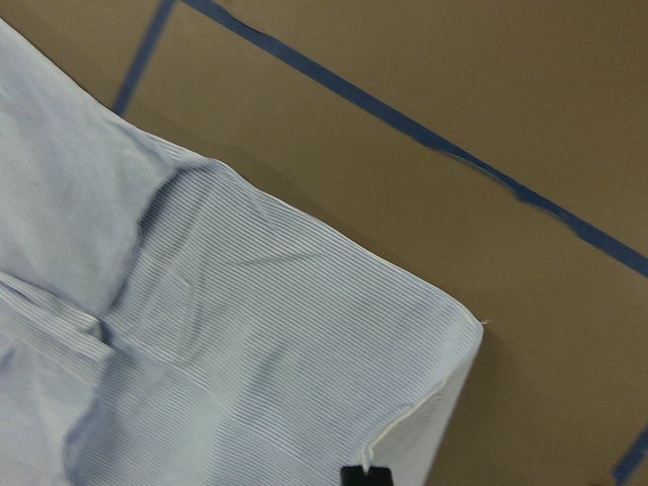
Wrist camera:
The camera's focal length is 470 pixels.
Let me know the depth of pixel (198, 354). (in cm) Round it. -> 32
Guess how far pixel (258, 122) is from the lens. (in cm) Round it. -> 33
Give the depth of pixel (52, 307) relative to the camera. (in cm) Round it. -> 33
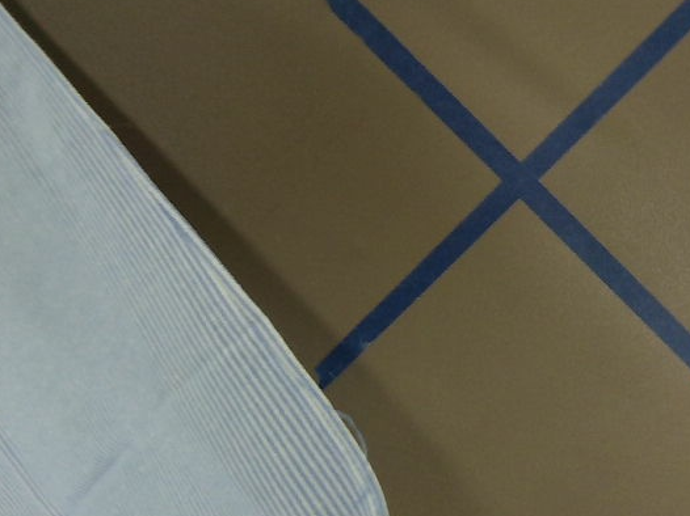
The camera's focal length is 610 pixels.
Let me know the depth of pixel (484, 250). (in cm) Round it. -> 25
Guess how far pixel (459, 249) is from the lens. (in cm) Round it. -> 25
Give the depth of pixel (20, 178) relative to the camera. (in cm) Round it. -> 24
